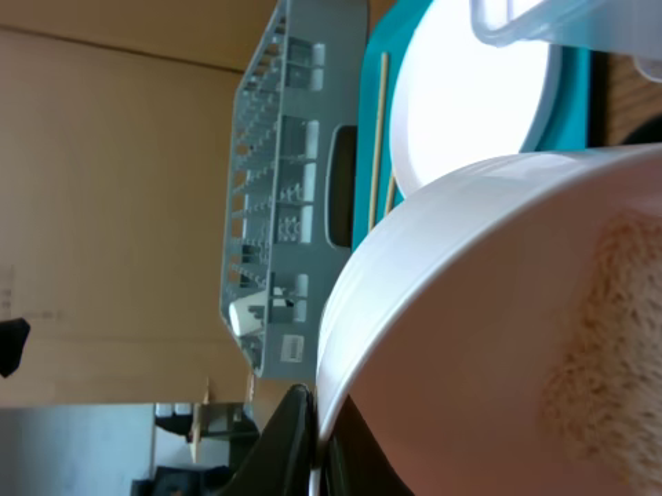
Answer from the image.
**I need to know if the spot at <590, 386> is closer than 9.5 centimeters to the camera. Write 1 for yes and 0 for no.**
0

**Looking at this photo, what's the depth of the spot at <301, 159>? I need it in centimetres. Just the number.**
54.3

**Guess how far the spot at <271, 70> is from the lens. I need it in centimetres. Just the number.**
76.1

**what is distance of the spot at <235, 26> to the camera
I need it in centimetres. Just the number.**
87.4

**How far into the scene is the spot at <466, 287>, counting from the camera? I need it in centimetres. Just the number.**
12.0

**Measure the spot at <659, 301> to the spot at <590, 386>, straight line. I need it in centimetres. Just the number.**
3.2

